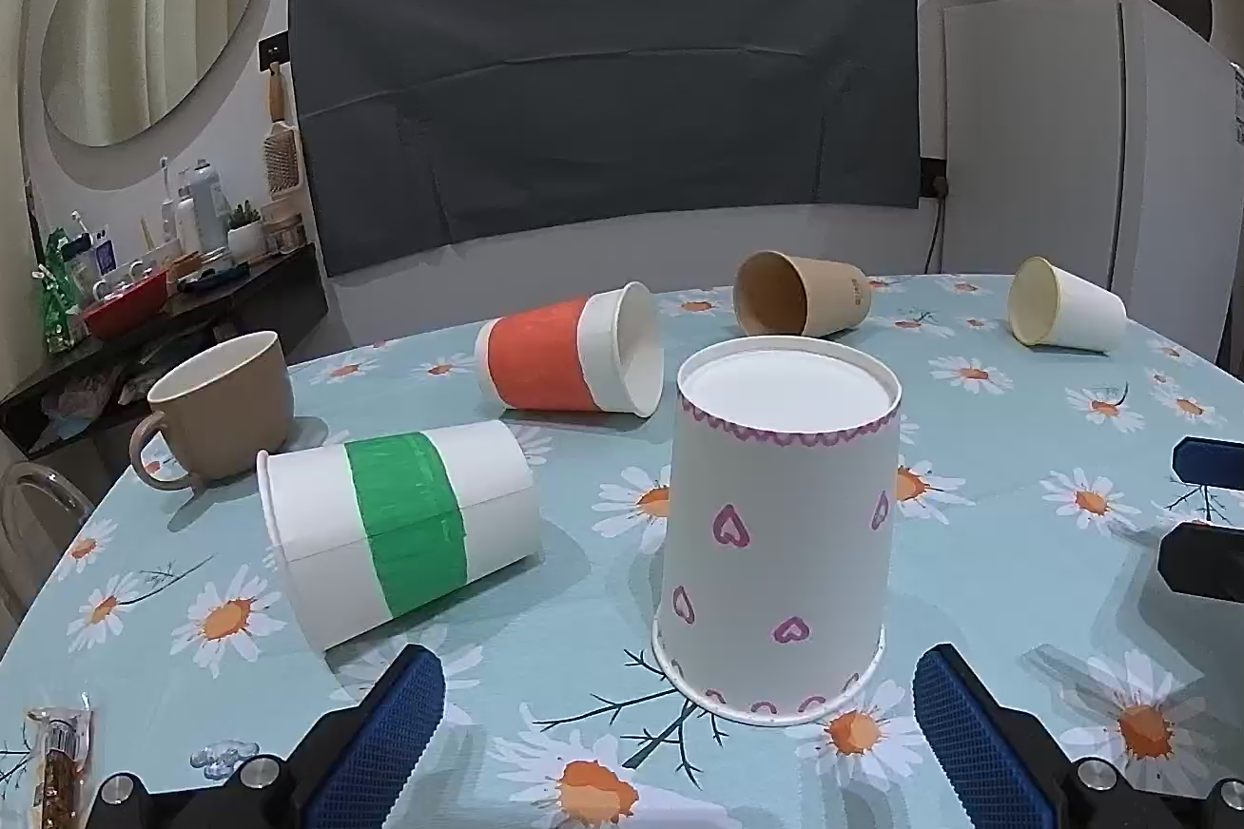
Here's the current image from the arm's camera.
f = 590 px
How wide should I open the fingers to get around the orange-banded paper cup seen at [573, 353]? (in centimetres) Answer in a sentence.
The orange-banded paper cup seen at [573, 353] has a width of 5.8 cm.
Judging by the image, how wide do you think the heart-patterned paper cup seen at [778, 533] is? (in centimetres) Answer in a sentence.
The heart-patterned paper cup seen at [778, 533] is approximately 5.7 cm in width.
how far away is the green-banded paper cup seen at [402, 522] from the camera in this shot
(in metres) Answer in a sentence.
Looking through the camera, the green-banded paper cup seen at [402, 522] is about 0.166 m away.
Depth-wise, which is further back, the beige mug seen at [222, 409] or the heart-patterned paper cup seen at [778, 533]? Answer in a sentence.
From the camera's viewpoint, the farther of the beige mug seen at [222, 409] and the heart-patterned paper cup seen at [778, 533] is the beige mug.
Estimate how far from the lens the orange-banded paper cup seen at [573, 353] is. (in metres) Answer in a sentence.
Measured from the camera, the orange-banded paper cup seen at [573, 353] is 0.278 m away.
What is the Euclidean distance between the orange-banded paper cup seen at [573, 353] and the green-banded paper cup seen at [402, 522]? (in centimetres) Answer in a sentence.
Measured in 3D, the distance from the orange-banded paper cup seen at [573, 353] to the green-banded paper cup seen at [402, 522] is 14.0 cm.
